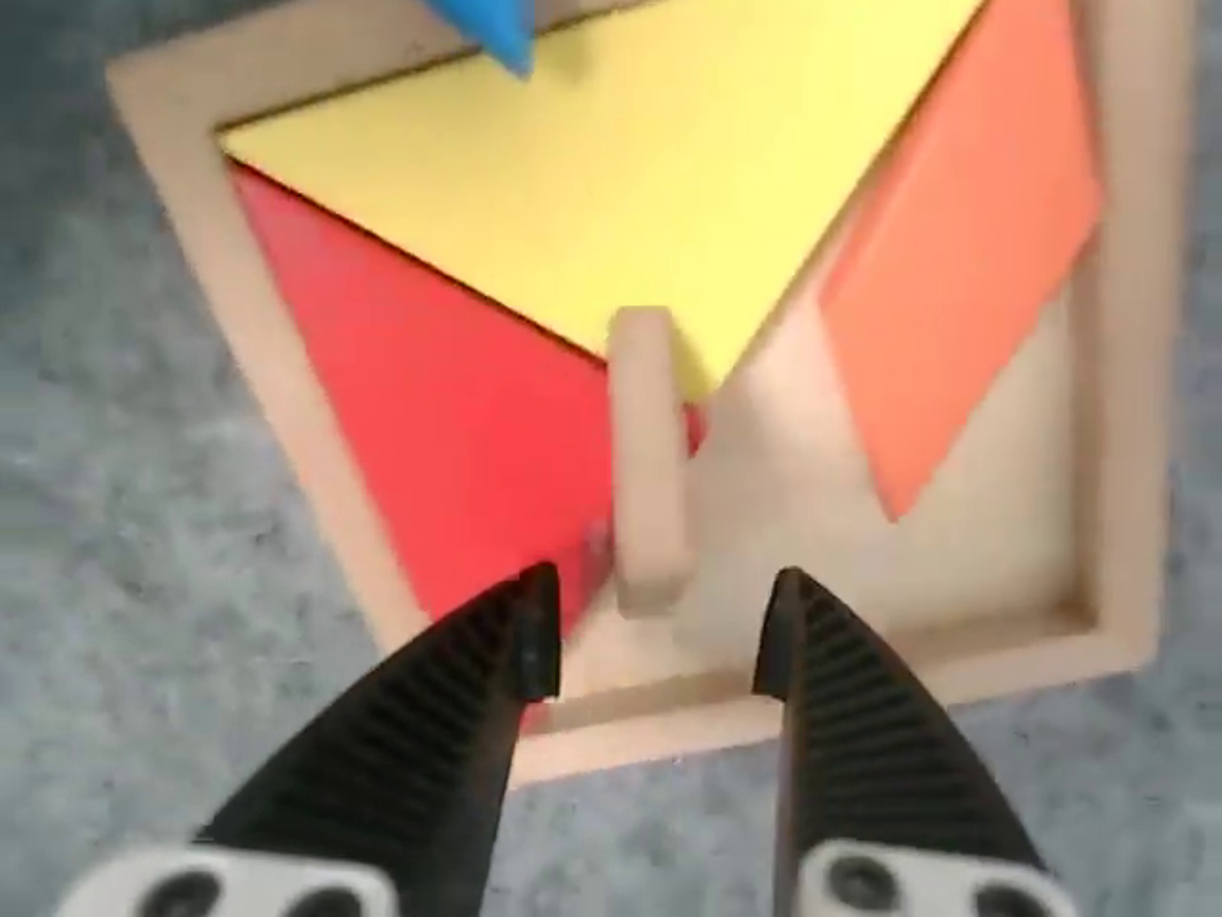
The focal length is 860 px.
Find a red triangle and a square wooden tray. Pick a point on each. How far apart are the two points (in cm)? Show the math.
Red triangle: at (442, 383), depth ≈ 11.9 cm
Square wooden tray: at (1112, 480), depth ≈ 13.0 cm
Difference across the image ≈ 9.9 cm
Depth difference = 13.0 - 11.9 = 1.1 cm
Straight-line distance = sqrt(difference across the image^2 + depth difference^2) = sqrt(9.9^2 + 1.1^2) = 10.0 cm
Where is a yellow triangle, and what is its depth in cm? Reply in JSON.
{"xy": [631, 155], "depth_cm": 10.6}
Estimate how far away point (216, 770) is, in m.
0.16
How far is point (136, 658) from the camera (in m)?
0.15
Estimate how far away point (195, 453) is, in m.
0.13
